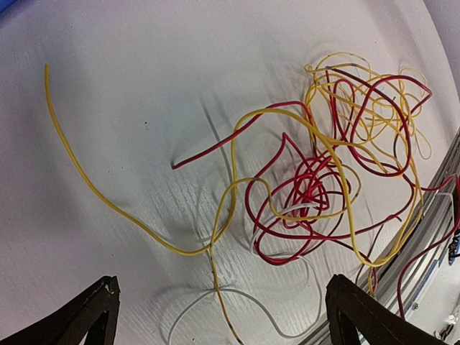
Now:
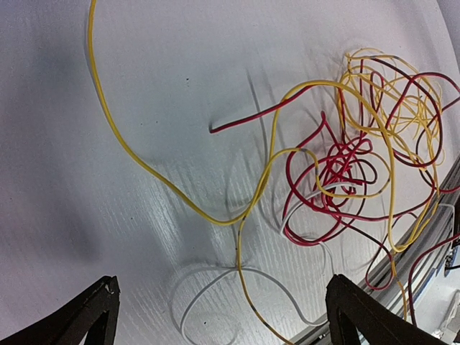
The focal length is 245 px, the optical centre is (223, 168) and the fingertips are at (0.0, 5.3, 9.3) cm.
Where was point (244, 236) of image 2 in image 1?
[217, 260]
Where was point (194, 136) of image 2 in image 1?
[158, 175]
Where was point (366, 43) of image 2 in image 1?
[335, 47]
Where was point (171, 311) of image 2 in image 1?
[160, 331]
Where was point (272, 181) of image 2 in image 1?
[241, 206]
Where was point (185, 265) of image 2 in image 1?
[166, 291]
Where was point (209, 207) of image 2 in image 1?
[180, 239]
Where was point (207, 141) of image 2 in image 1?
[171, 177]
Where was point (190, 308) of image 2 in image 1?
[175, 327]
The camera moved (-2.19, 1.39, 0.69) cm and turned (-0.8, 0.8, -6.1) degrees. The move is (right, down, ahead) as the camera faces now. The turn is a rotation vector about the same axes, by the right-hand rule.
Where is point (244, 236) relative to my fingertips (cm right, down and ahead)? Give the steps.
Same point in image 1: (217, 260)
Lens distortion: small
With the camera's turn undone = (217, 260) rotated by (0.8, -0.8, 6.1) degrees = (204, 255)
Shift in x = 204 - 244 = -40 px
Pixels from centre = 204 - 223 = -19 px
Depth = (focal length * move right - pixels from centre * move ahead) / shift = (245 * (-2.19) - (-19) * 0.69) / (-40) = (-536.55 - (-13.11)) / (-40) = -523.44 / (-40) = 13.1 cm
Right of the camera = (x - centre x) * depth / focal length = (244 - 223) * 13.1 / 245 = 1.1 cm
Down from the camera = (y - centre y) * depth / focal length = (236 - 168) * 13.1 / 245 = 3.6 cm
Offset = (right, down, depth) - fingertips = (1.1, 3.6, 13.1) - (0.0, 5.3, 9.3) = (1.1, -1.7, 3.8) cm
Would the fingertips close on that exact spot? no
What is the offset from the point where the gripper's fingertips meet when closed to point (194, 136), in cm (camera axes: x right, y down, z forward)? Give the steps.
Same point in image 1: (158, 175)
Lens distortion: small
With the camera's turn undone = (158, 175) rotated by (0.8, -0.8, 6.1) degrees = (154, 164)
Shift in x = 154 - 194 = -40 px
Pixels from centre = 154 - 223 = -69 px
Depth = (focal length * move right - pixels from centre * move ahead) / shift = (245 * (-2.19) - (-69) * 0.69) / (-40) = (-536.55 - (-47.61)) / (-40) = -488.94 / (-40) = 12.2 cm
Right of the camera = (x - centre x) * depth / focal length = (194 - 223) * 12.2 / 245 = -1.4 cm
Down from the camera = (y - centre y) * depth / focal length = (136 - 168) * 12.2 / 245 = -1.6 cm
Offset = (right, down, depth) - fingertips = (-1.4, -1.6, 12.2) - (0.0, 5.3, 9.3) = (-1.4, -6.9, 2.9) cm
Would the fingertips close on that exact spot? no
